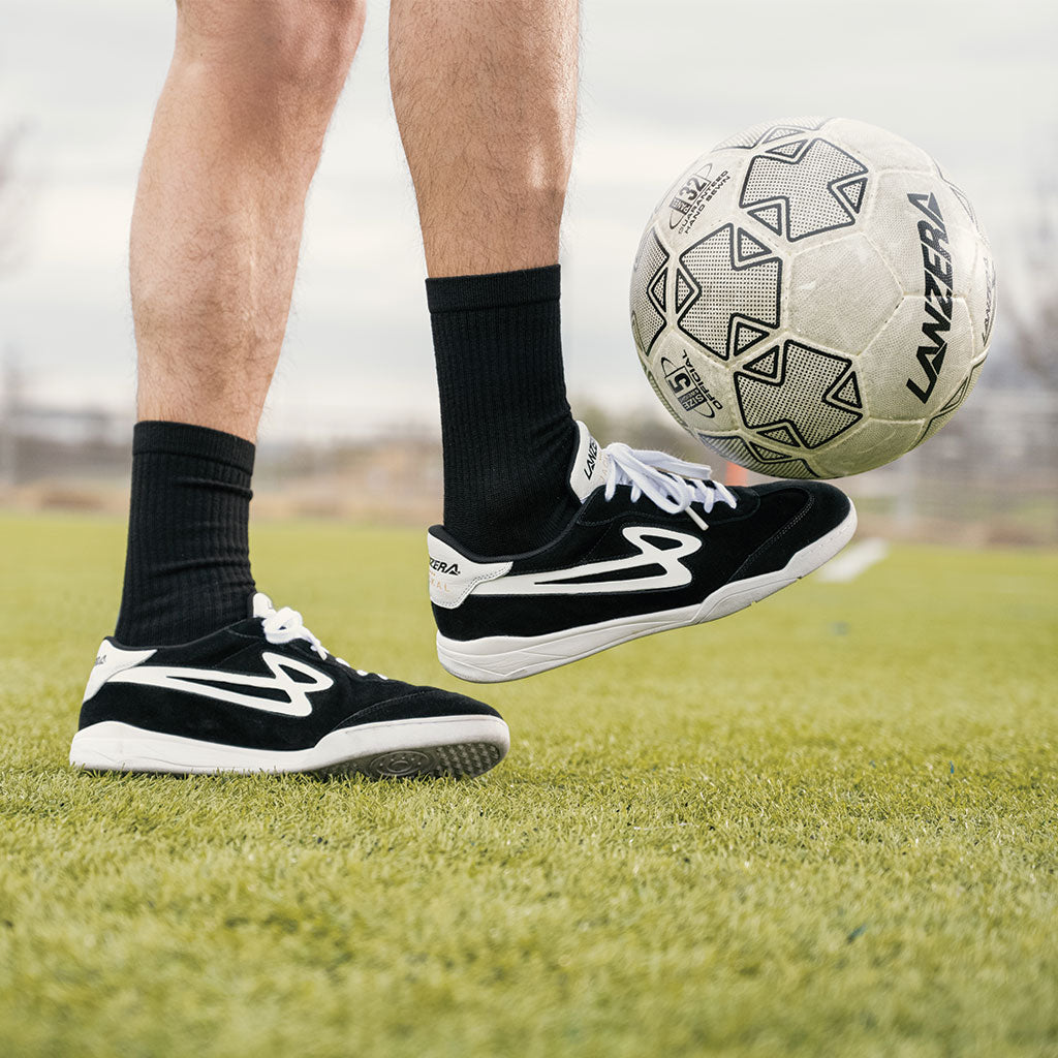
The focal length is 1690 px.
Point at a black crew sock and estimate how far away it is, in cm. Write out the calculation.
Pixel: (502, 408)
Edges: (494, 273), (511, 553)
Size in pixels = √((511 − 494)² + (553 − 273)²) = 281 px
Physical size ≈ 17.5 cm
Distance = focal length × physical size / size in pixels = 1690 × 17.5 / 281 = 105.2 cm
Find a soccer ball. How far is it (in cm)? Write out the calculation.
Pixel: (812, 299)
Edges: (651, 381), (971, 213)
Size in pixels = √((971 − 651)² + (381 − 213)²) = 361 px
Physical size ≈ 23.5 cm
Distance = focal length × physical size / size in pixels = 1690 × 23.5 / 361 = 110.0 cm
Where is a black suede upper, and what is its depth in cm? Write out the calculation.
Pixel: (602, 538)
Edges: (434, 615), (849, 503)
Size in pixels = √((849 − 434)² + (615 − 503)²) = 430 px
Physical size ≈ 27.4 cm
Distance = focal length × physical size / size in pixels = 1690 × 27.4 / 430 = 107.7 cm
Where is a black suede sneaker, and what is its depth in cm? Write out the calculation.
Pixel: (273, 711)
Edges: (86, 695), (508, 734)
Size in pixels = √((508 − 86)² + (734 − 695)²) = 424 px
Physical size ≈ 26.3 cm
Distance = focal length × physical size / size in pixels = 1690 × 26.3 / 424 = 104.8 cm
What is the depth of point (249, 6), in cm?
108.4
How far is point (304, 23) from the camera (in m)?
1.11
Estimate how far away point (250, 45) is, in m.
1.09
